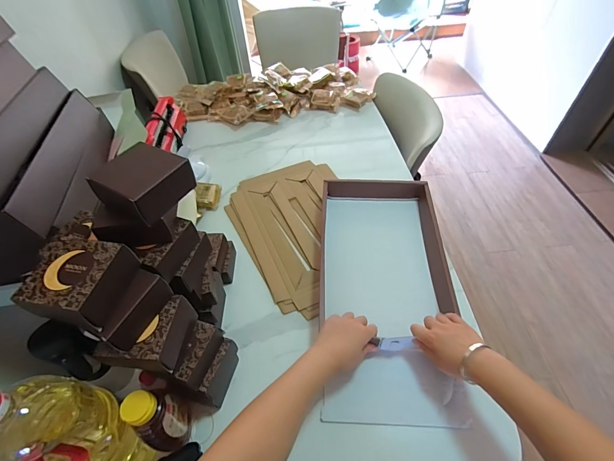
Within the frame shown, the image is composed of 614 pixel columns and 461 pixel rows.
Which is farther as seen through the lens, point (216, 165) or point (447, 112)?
point (447, 112)

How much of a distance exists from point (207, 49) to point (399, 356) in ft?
6.00

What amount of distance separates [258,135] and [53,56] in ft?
2.10

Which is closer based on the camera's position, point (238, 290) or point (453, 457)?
point (453, 457)

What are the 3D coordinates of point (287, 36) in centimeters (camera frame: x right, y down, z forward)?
(-10.0, -99.5, 163.9)

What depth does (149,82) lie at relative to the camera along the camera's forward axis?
1375 mm

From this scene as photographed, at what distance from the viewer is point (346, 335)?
510 mm

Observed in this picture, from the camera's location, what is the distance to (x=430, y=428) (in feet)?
1.68

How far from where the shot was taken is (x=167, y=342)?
1.321ft

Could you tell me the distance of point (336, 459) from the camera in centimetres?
49.6

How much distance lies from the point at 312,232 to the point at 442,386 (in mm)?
408

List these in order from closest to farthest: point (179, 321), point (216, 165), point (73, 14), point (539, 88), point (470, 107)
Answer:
point (179, 321)
point (216, 165)
point (73, 14)
point (539, 88)
point (470, 107)

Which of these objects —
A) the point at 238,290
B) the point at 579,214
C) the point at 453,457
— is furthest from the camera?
the point at 579,214

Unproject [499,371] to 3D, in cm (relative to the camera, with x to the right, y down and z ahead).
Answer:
(25.8, 18.9, 42.9)

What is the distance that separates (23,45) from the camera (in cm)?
84.7

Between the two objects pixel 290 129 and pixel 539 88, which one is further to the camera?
pixel 539 88

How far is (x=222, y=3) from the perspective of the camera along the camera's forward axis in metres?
1.69

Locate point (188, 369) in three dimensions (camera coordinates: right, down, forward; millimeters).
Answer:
(-170, 200, 461)

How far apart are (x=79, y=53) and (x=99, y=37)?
0.522ft

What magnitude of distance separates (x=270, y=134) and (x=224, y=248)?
52.8 cm

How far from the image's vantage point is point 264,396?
15.79 inches

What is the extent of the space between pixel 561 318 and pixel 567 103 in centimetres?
128.2

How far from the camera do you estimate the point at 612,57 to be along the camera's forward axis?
1.63m
